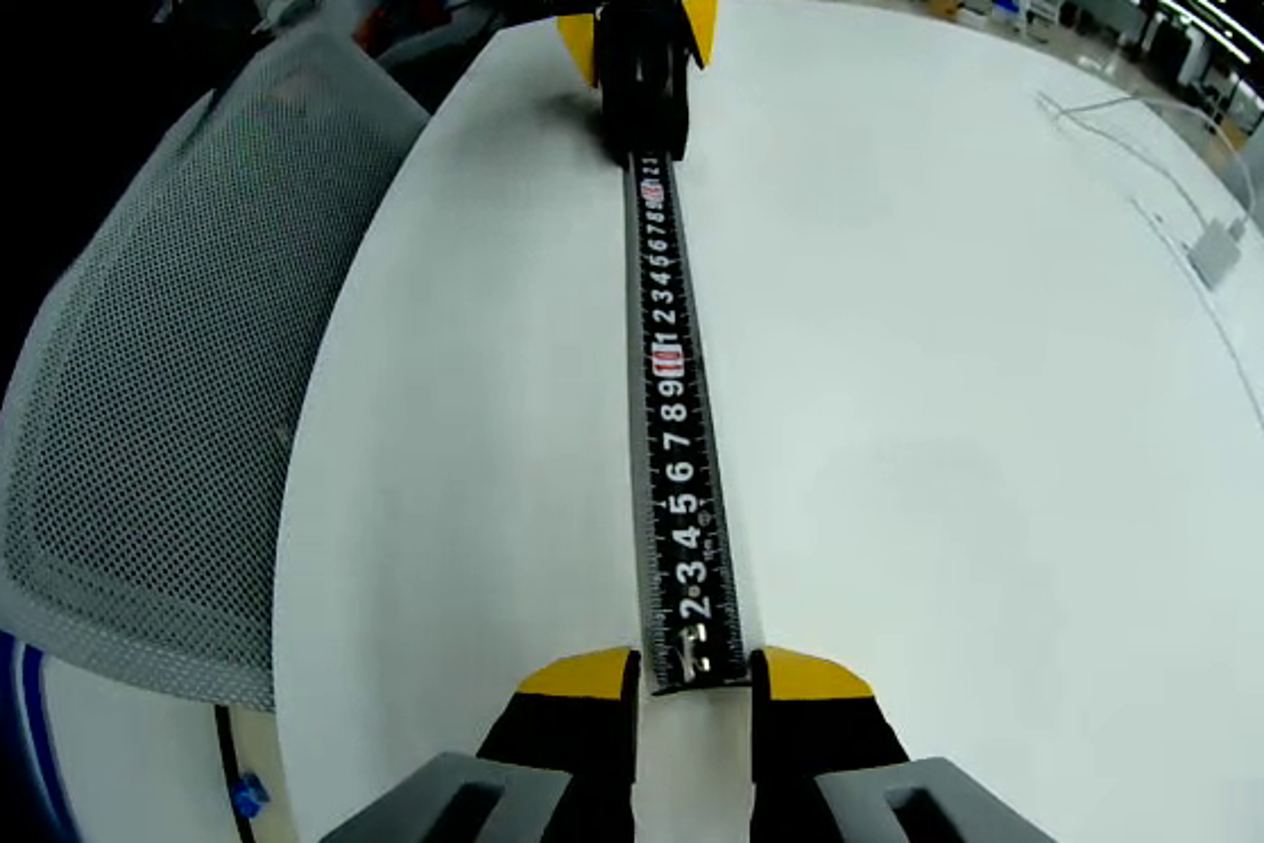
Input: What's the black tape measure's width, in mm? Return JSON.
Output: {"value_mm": 26}
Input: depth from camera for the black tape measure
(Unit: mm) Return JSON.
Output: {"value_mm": 127}
